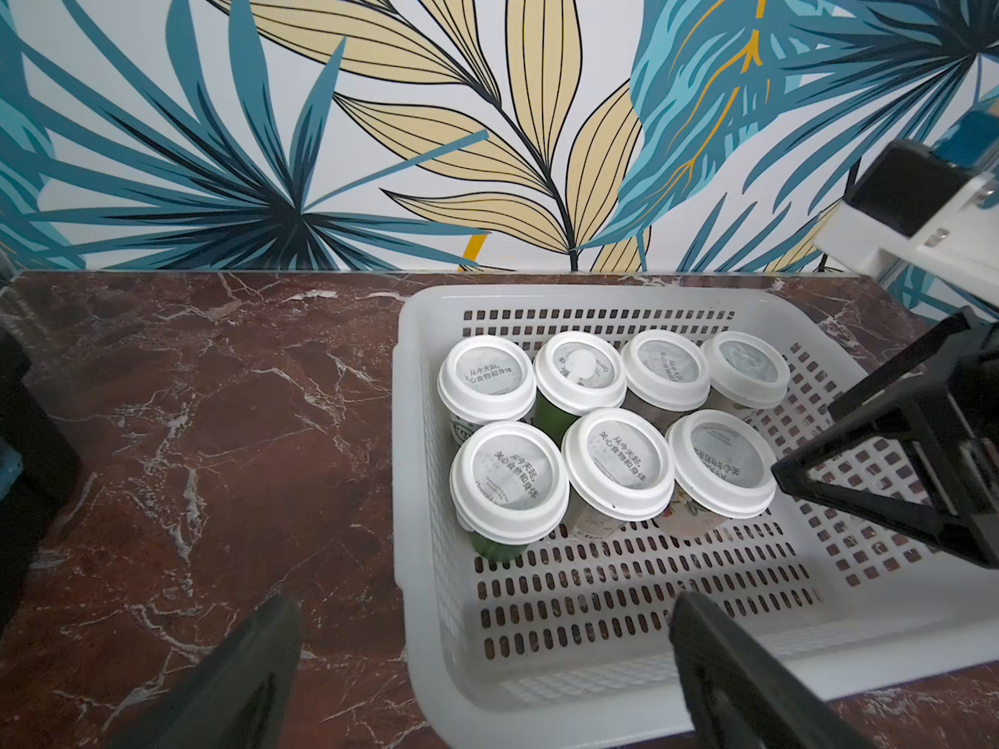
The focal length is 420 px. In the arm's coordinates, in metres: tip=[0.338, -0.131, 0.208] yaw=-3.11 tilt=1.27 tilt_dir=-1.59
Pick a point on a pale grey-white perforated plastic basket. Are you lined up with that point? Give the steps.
Pale grey-white perforated plastic basket: pixel (537, 638)
Spot straight below the gripper: (443, 698)
Error right in the image ≈ 0.066 m
Error up in the image ≈ 0.048 m
Image right, in the arm's axes = (cos(yaw), sin(yaw)) = (cos(-3.11), sin(-3.11)) = (-1.000, -0.032)
Image up, in the arm's axes = (-sin(yaw), cos(yaw)) = (0.032, -1.000)
Move = error right * image right + error up * image up = 0.066 * (-1.000, -0.032) + 0.048 * (0.032, -1.000) = (-0.064, -0.050) m
Target = tip + move = (0.338, -0.131) + (-0.064, -0.050) = (0.274, -0.181) m
Length of the move = sqrt((-0.064)^2 + (-0.050)^2) = 0.081 m
Lined up (within 0.02 m)? 0.081 >= 0.02, so no
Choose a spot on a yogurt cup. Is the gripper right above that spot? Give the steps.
Yogurt cup: pixel (616, 450)
Spot straight below the gripper: (443, 698)
Error right in the image ≈ 0.104 m
Error up in the image ≈ 0.128 m
Image right, in the arm's axes = (cos(yaw), sin(yaw)) = (cos(-3.11), sin(-3.11)) = (-1.000, -0.032)
Image up, in the arm's axes = (-sin(yaw), cos(yaw)) = (0.032, -1.000)
Move = error right * image right + error up * image up = 0.104 * (-1.000, -0.032) + 0.128 * (0.032, -1.000) = (-0.100, -0.131) m
Target = tip + move = (0.338, -0.131) + (-0.100, -0.131) = (0.238, -0.262) m
Length of the move = sqrt((-0.100)^2 + (-0.131)^2) = 0.165 m
Lined up (within 0.02 m)? 0.165 >= 0.02, so no
